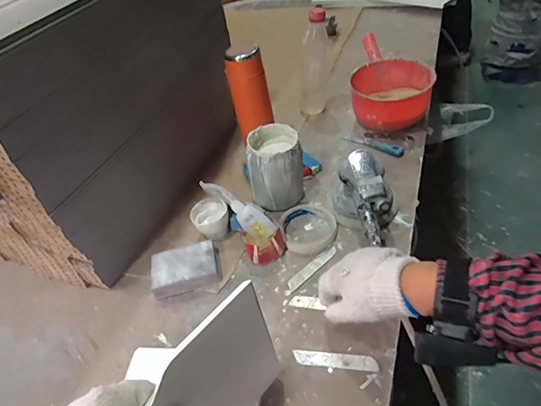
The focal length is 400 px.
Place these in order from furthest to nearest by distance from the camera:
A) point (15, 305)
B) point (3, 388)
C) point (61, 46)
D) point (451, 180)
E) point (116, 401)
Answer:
point (451, 180) → point (61, 46) → point (15, 305) → point (3, 388) → point (116, 401)

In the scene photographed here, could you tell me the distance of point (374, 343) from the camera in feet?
1.618

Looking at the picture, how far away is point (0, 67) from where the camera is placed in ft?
2.454

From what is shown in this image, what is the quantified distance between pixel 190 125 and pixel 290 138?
0.280m

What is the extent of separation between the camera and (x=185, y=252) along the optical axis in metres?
0.614

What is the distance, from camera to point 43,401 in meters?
0.506

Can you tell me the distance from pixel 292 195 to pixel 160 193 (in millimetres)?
315

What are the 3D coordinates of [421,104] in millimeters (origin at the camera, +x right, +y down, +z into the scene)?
(285, -185, 747)

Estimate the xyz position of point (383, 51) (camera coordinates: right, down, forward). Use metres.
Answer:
(0.359, -0.481, 1.264)

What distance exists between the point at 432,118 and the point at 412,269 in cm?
78.0

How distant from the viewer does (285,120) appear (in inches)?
37.94

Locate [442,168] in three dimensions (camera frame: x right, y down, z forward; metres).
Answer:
(0.823, -0.164, 1.897)

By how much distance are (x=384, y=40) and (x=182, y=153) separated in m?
0.800

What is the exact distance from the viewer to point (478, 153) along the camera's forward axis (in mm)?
2008

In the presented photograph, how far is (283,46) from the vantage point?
1350 millimetres

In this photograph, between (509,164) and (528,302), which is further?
(509,164)

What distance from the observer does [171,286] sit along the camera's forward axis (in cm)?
57.7

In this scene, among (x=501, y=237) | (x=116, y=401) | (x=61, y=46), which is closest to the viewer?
(x=116, y=401)

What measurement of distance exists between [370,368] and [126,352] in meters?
0.320

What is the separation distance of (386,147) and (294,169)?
22.9 centimetres

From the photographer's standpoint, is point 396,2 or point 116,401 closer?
point 116,401

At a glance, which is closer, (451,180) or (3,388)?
(3,388)

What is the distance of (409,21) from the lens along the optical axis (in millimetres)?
1218
